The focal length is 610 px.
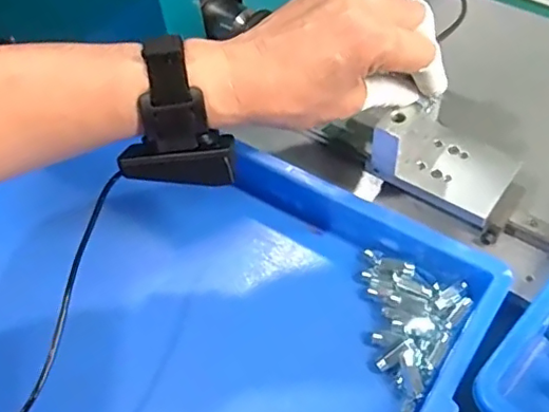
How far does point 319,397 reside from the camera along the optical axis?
1.264 feet

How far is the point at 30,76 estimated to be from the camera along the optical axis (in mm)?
323

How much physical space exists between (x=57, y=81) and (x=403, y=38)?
18.9 cm

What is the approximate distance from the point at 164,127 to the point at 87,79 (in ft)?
0.157

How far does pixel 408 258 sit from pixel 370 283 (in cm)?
3.3

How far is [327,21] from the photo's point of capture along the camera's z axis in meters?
0.335

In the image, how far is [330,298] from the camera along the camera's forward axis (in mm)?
431

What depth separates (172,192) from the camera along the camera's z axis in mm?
494

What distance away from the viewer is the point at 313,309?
0.427m

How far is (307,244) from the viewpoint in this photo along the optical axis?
46.1cm

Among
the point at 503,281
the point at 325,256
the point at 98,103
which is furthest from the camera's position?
the point at 325,256

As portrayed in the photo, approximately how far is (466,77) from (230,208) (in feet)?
0.988

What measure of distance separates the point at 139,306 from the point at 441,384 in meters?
0.213

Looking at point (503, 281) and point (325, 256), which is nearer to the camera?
point (503, 281)

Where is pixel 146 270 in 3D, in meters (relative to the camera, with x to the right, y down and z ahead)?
(-0.095, 0.048, 0.450)

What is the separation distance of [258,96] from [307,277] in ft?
0.518

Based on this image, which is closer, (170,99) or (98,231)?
(170,99)

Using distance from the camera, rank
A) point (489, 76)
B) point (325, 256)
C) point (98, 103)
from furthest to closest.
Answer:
point (489, 76)
point (325, 256)
point (98, 103)

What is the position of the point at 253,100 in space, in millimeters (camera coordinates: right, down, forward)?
(-11, -59, 339)

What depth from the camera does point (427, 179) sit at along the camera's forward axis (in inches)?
16.40

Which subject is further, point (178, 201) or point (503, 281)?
point (178, 201)

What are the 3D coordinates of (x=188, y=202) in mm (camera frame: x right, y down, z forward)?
(-69, -3, 488)

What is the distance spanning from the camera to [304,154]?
19.19 inches
